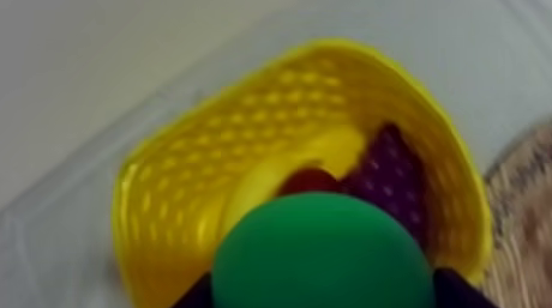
The distance between the camera and point 274,125 comes out to 38.1 cm.
Measured from the camera, the farther of point 19,145 and point 417,90 is point 19,145.
Seen from the camera, point 347,24 lies at a depth of 43.7 cm.
The distance between the lens and point 27,76 is 35.0 cm.
The distance from point 441,36 to point 347,24 is 9.4 cm.
Relative to the camera, point 441,36 sits at a depth of 42.7 cm.
The direct distance between point 27,76 and point 282,131 works out to 22.6 cm.
